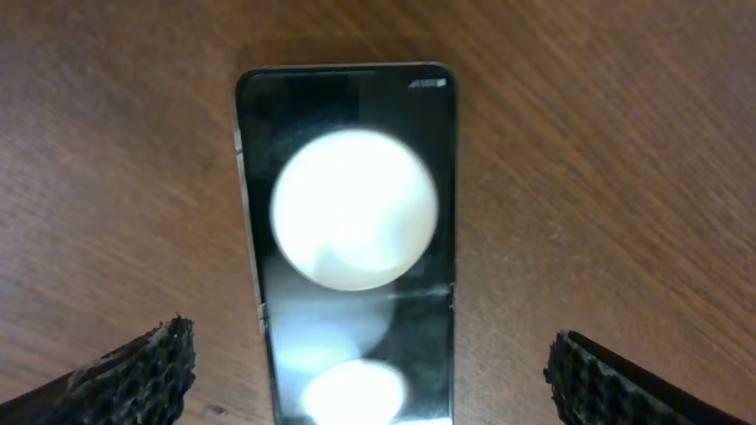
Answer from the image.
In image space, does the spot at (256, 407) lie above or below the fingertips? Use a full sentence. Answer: The spot at (256, 407) appears below the fingertips in the image.
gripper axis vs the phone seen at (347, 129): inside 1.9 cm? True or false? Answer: False
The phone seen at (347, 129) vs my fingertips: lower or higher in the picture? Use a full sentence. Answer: The phone seen at (347, 129) is higher in the picture.
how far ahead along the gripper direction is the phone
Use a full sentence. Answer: The forward offset of the phone from the gripper's fingertips along the approach axis is 5.5 cm.
